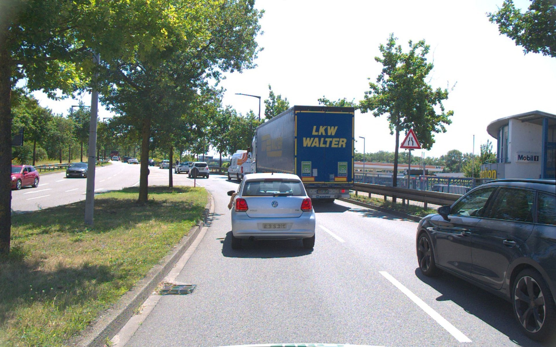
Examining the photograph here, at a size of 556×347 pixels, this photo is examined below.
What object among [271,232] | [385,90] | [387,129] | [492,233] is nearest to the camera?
[492,233]

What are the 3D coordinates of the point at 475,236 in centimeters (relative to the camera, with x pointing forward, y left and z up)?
(552, -228, -74)

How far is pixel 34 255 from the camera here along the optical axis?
7110 mm

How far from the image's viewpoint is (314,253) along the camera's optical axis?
866 cm

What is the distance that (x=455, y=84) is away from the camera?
1933 centimetres

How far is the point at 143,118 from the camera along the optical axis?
1824 cm

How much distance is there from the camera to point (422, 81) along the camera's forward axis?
59.9 ft

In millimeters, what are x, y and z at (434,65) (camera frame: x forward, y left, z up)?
(18828, -6117, 4033)

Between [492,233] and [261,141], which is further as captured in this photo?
[261,141]

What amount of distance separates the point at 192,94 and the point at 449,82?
1067 centimetres

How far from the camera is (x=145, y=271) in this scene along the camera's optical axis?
20.6 ft

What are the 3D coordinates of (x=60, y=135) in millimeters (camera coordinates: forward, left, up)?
(58713, 27826, 4219)

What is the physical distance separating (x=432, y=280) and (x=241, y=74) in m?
14.0

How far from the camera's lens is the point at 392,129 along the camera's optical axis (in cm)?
2158

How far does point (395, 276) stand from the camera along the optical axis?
22.6 ft

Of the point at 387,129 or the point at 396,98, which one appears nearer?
the point at 387,129

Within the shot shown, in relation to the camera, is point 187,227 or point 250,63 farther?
point 250,63

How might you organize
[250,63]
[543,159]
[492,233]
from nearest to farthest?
[492,233]
[250,63]
[543,159]

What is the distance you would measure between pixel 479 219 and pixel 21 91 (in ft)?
23.5

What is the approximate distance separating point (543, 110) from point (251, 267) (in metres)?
28.1

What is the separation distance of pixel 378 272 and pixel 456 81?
571 inches

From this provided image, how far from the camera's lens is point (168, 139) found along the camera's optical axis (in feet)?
66.3

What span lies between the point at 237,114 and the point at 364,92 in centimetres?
4874
